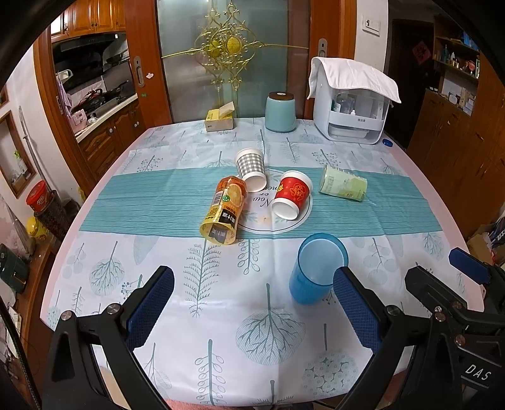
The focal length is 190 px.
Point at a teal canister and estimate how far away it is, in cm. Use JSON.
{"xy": [280, 112], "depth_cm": 58.4}
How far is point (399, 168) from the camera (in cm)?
51.2
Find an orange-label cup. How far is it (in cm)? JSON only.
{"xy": [224, 209], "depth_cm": 32.1}
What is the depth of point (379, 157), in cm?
54.8
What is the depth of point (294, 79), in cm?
66.3
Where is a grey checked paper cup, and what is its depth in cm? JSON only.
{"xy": [250, 168], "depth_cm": 40.2}
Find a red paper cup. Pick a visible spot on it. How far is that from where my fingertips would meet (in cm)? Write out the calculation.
Where the fingertips would meet: pixel (250, 264), depth: about 13.1 cm
Red paper cup: pixel (290, 194), depth: about 34.7 cm
Ahead = object depth - fingertip depth = 34.7 - 13.1 = 21.6 cm
Right of the fingertips: about 7.2 cm
Down from the fingertips: about -7.1 cm
Distance = sqrt(ahead^2 + right^2 + down^2) = sqrt(21.6^2 + 7.2^2 + (-7.1)^2) = 23.8 cm
